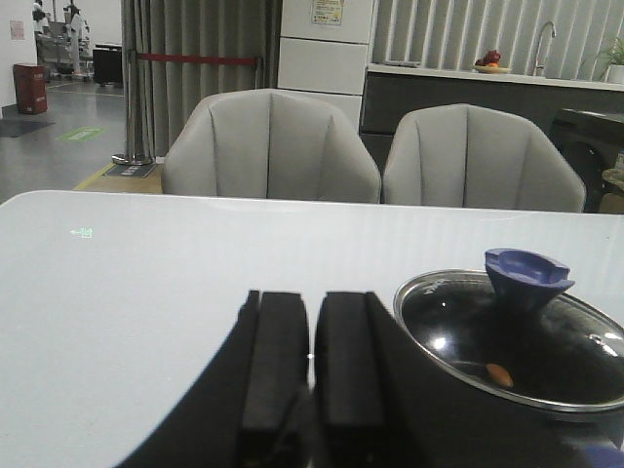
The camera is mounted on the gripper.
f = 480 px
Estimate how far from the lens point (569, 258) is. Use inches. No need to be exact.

about 29 in

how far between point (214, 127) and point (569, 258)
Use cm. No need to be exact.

about 76 cm

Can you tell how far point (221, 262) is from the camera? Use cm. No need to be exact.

about 62 cm

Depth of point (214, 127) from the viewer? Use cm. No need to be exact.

about 110 cm

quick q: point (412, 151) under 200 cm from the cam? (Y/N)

Y

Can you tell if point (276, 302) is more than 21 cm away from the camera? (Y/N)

N

